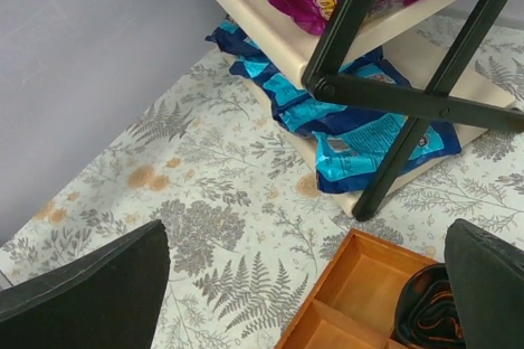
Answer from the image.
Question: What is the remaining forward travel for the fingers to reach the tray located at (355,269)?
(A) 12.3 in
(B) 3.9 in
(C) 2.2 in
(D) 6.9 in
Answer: (D)

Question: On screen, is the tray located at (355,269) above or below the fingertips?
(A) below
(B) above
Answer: (A)

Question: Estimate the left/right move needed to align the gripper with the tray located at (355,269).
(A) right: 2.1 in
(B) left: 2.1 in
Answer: (A)

